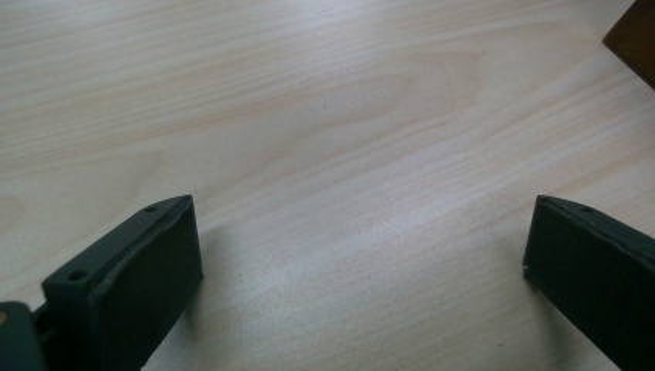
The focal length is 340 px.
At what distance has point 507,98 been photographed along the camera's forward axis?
0.127m

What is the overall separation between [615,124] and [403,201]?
0.086m

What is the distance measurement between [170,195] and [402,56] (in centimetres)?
10.3

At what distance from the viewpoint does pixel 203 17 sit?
14.7 cm

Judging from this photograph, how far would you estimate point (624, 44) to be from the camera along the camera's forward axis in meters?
0.132

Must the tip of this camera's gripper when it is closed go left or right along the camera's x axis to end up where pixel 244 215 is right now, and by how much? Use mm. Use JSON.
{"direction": "left", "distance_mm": 35}

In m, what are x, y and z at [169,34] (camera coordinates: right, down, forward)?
(-0.068, -0.065, 0.142)

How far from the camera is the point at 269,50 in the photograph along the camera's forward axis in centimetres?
13.8

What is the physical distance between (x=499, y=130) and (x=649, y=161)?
0.050 metres

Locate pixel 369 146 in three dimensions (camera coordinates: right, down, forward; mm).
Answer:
(15, -14, 117)

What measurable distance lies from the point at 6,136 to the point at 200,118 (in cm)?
6.8

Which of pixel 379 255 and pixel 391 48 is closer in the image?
pixel 379 255

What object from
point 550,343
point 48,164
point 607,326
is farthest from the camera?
point 48,164

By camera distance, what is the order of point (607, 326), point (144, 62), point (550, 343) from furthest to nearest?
1. point (144, 62)
2. point (550, 343)
3. point (607, 326)

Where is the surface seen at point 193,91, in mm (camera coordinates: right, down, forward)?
(-51, -36, 128)

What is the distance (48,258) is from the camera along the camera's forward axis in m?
0.098

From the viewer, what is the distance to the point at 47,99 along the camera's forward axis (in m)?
0.126

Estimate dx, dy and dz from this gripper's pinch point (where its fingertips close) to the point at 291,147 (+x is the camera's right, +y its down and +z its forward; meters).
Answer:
(-0.022, -0.021, 0.003)

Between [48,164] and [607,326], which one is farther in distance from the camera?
[48,164]

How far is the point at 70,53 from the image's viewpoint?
13.7 centimetres

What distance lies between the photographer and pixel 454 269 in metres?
0.097

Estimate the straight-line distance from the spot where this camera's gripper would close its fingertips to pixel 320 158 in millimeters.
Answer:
21

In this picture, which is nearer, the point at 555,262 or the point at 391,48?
the point at 555,262

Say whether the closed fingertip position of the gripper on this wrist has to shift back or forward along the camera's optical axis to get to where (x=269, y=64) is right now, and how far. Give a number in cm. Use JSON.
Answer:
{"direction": "forward", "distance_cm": 2.1}

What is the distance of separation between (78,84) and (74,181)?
0.148ft

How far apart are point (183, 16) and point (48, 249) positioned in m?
0.108

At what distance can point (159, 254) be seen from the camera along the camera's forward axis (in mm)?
69
